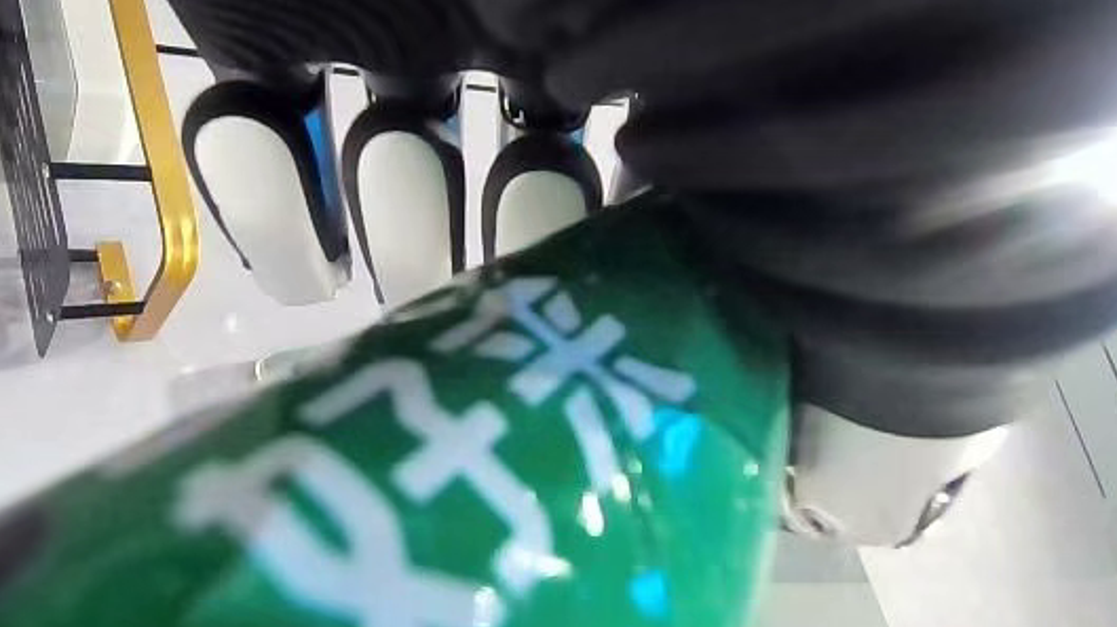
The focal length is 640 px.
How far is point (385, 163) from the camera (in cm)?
10.2
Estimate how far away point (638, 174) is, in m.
0.078
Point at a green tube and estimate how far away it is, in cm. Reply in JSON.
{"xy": [455, 568], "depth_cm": 5.0}
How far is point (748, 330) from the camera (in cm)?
7.2
